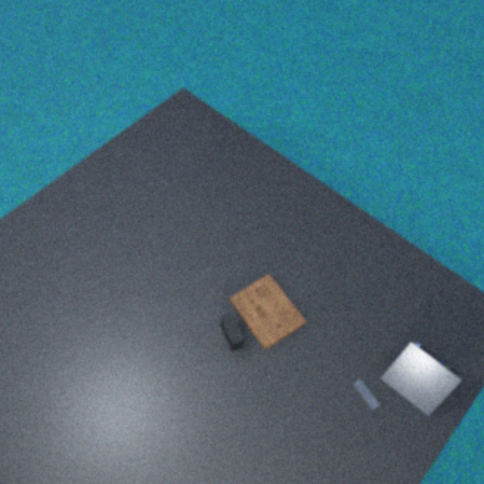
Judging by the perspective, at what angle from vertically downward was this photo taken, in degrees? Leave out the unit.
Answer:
31
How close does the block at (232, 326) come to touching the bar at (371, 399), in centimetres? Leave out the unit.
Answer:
24.4
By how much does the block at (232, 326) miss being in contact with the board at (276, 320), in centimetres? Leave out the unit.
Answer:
2.4
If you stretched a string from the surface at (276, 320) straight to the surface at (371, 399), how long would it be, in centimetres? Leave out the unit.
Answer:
25.3
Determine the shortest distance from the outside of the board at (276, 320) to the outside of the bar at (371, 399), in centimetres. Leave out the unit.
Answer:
16.1
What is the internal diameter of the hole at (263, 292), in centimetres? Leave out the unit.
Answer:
3.2
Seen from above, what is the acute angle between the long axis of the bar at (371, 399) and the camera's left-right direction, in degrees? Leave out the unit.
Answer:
57
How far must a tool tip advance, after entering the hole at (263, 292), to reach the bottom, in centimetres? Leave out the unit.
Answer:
1.0
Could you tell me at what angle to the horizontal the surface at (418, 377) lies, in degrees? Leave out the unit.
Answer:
48
